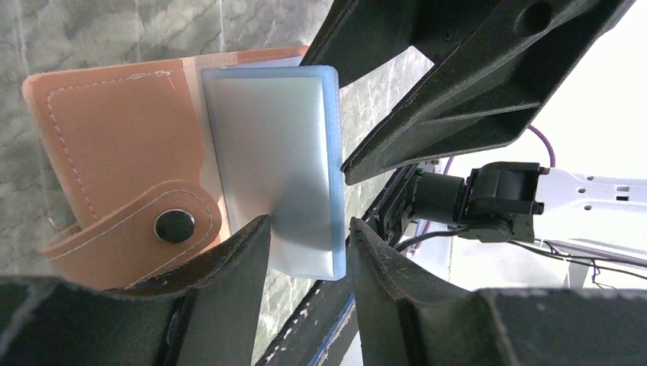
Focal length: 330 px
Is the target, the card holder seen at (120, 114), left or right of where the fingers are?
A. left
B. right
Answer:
A
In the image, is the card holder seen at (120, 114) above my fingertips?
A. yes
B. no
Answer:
A
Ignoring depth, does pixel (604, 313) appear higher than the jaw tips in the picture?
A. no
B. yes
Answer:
A
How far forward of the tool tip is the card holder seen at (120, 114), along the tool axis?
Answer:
0.006 metres.
